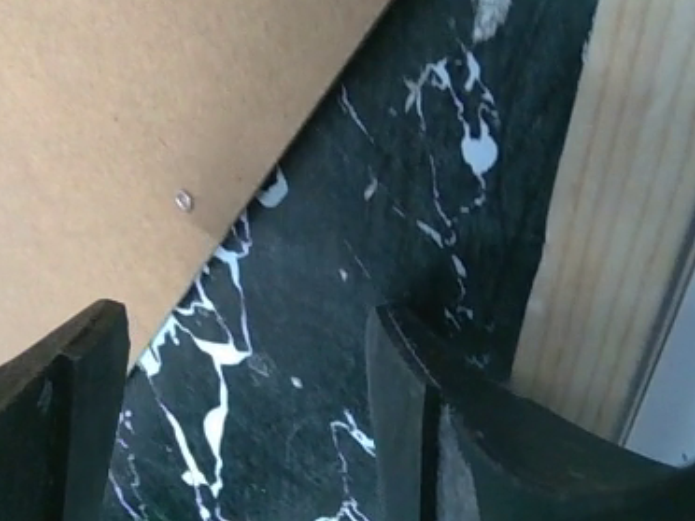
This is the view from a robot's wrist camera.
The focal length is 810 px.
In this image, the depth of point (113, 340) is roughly 13.2 centimeters.
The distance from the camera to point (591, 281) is 10.1 centimeters.
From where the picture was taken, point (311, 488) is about 20.5 centimeters away.
